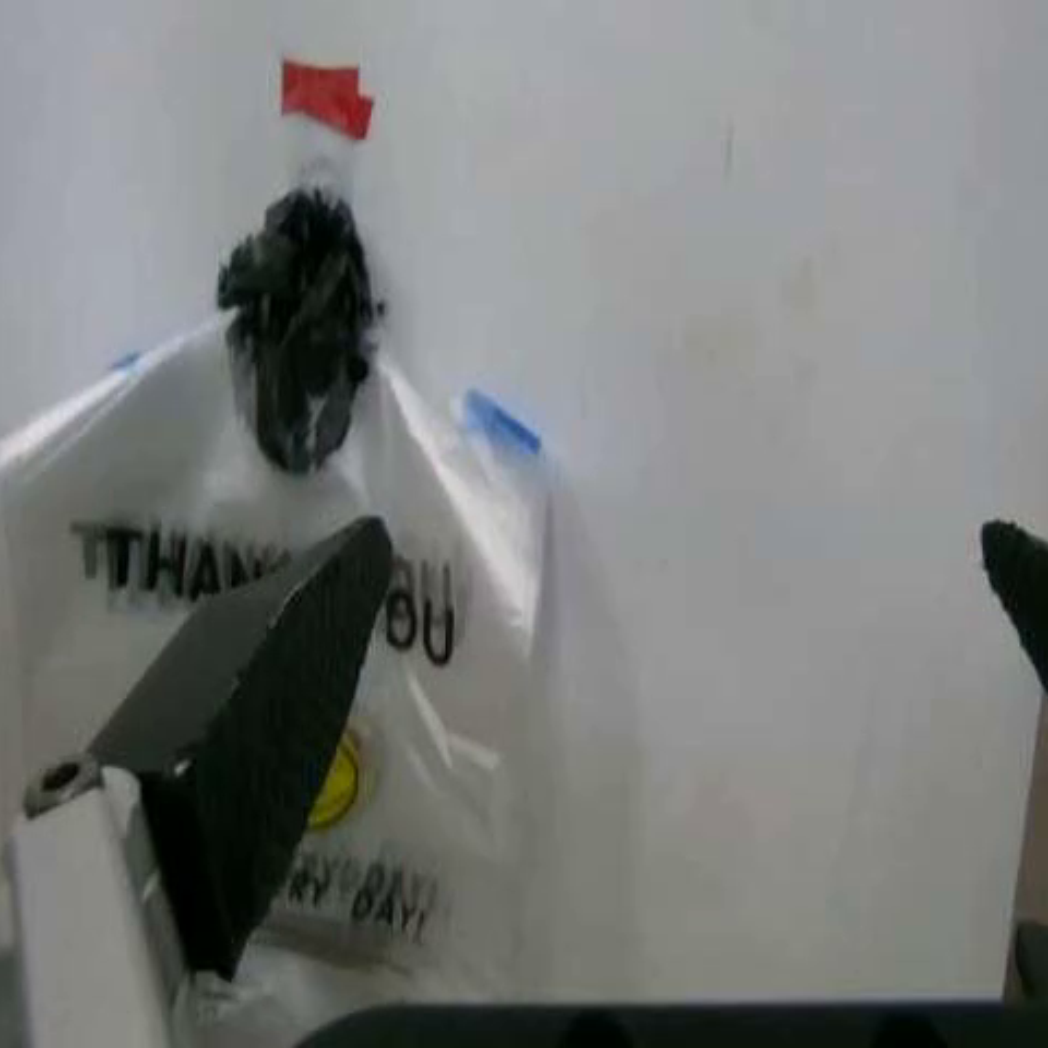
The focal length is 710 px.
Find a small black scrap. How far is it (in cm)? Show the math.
Location: (298, 284)
Opposite edges: (231, 346), (382, 314)
Size in the image = √((382 - 231)² + (346 - 314)²) = 154 px
Actual size ≈ 9.2 cm
Distance from the camera = focal length × actual size / size in the image = 710 × 9.2 / 154 = 42.4 cm
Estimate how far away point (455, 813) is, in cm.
42.2
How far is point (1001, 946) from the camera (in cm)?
50.2
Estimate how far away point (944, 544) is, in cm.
47.8
